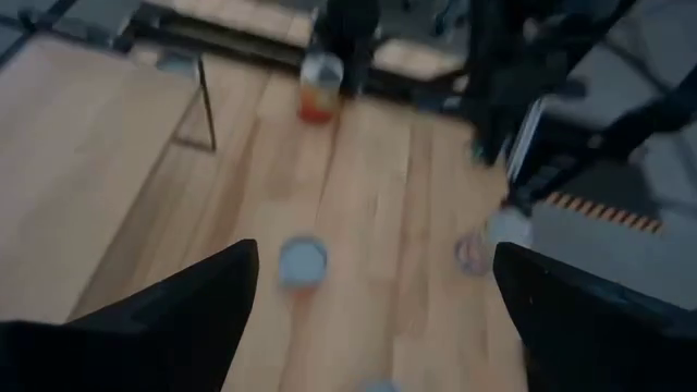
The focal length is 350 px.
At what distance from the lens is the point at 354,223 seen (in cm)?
55.5

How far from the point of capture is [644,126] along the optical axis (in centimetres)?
70.2

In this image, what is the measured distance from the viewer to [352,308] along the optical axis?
1.608ft

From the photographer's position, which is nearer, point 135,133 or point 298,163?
point 135,133

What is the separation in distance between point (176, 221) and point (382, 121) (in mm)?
398

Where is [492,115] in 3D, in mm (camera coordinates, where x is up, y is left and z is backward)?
(95, -163, -402)

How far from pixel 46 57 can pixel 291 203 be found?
1.122 ft

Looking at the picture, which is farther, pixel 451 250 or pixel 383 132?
pixel 383 132

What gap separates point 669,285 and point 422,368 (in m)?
1.701

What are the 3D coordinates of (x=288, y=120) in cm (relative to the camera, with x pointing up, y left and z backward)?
(14.0, 11.1, -62.5)

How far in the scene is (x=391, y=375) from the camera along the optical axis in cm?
46.0

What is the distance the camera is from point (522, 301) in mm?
93

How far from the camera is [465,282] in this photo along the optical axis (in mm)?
548

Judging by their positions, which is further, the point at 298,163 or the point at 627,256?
the point at 627,256

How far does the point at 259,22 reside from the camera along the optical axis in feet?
2.367

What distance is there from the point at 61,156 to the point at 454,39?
2.426 metres

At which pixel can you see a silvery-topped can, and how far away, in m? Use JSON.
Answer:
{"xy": [302, 262], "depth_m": 0.453}

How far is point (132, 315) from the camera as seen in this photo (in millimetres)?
61
